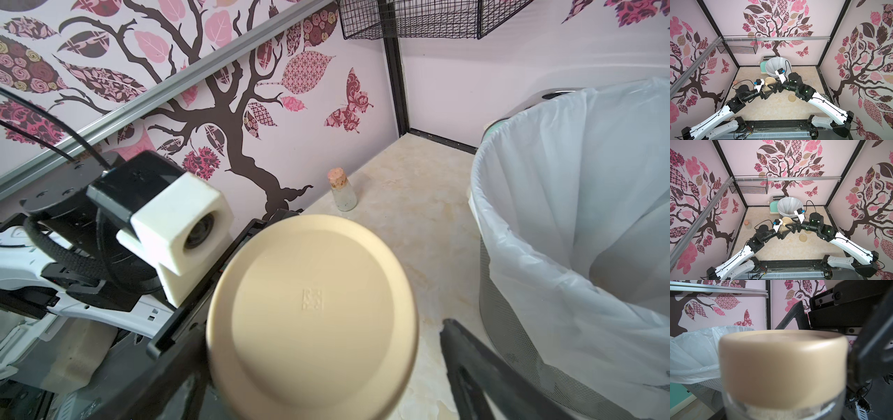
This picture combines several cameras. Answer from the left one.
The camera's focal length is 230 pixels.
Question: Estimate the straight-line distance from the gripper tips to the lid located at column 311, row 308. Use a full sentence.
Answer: Measured from the fingertips, the lid located at column 311, row 308 is 1.2 centimeters away.

